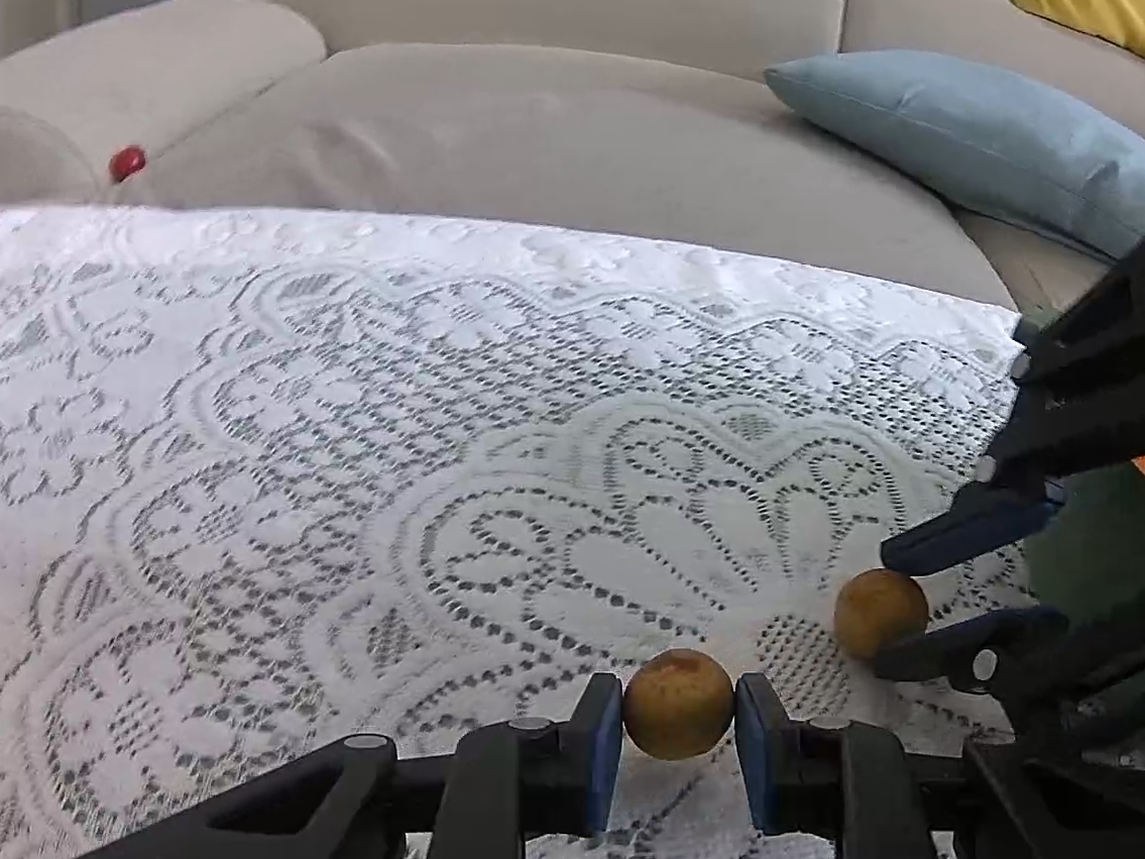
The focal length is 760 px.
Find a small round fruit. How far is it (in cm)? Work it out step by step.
Location: (680, 698)
Edge pixels: (678, 649), (678, 759)
Apparent span = 759 - 649 = 110 px
Actual span: about 2.3 cm
Depth = focal length * actual span / apparent span = 760 * 2.3 / 110 = 15.9 cm
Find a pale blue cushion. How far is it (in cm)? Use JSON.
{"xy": [1005, 146], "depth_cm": 56.7}
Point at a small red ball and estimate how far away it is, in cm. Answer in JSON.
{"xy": [130, 160], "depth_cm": 43.5}
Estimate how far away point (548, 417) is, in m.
0.264
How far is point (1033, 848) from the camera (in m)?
0.067
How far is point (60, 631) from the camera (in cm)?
15.3
